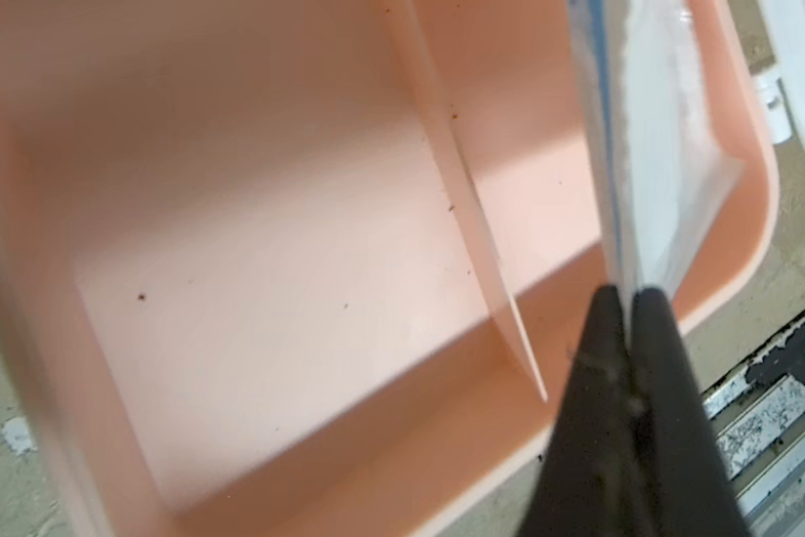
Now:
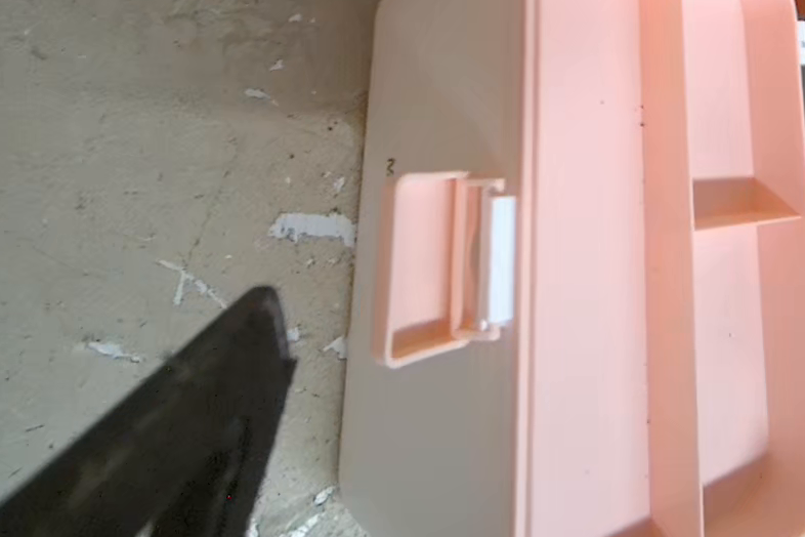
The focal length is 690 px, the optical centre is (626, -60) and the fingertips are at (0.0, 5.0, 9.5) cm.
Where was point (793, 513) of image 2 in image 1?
[728, 250]
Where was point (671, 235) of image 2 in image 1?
out of view
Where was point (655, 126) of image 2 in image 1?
out of view
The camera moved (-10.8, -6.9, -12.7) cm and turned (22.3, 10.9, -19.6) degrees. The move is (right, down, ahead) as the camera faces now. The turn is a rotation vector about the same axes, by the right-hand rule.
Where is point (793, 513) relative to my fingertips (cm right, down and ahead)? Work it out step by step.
In image 1: (728, 250)
Lens distortion: small
Without the rotation = (728, 250) rotated by (-22.3, -10.9, 19.6) degrees = (405, 664)
Shift in x = 405 − 793 = -388 px
Pixels from centre = 405 − 626 = -221 px
Depth = (focal length × move right − pixels from centre × move ahead) ÷ shift = (690 × (-10.8) − (-221) × (-12.7)) ÷ (-388) = (-7452 − 2806.7) ÷ (-388) = -10258.7 ÷ (-388) = 26.4 cm
Right of the camera ≈ 6.4 cm
Down from the camera ≈ 20.6 cm
Offset = (right, down, depth) − fingertips = (6.4, 20.6, 26.4) − (0.0, 5.0, 9.5) = (6.4, 15.6, 16.9) cm
Between the fingers? no
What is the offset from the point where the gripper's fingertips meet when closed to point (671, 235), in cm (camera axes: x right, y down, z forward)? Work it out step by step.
In image 1: out of view, so can't triangulate
Estimated depth ≈ 26.2 cm
Right of the camera ≈ 1.7 cm
Down from the camera ≈ 10.5 cm
Offset = (right, down, depth) − fingertips = (1.7, 10.5, 26.2) − (0.0, 5.0, 9.5) = (1.7, 5.5, 16.7) cm
Between the fingers? no
